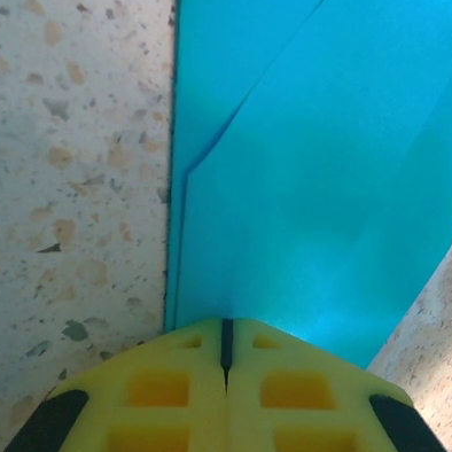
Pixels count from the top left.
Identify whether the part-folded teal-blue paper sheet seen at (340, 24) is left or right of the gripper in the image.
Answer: right
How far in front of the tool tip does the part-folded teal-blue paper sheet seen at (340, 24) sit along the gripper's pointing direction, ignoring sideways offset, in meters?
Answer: 0.021
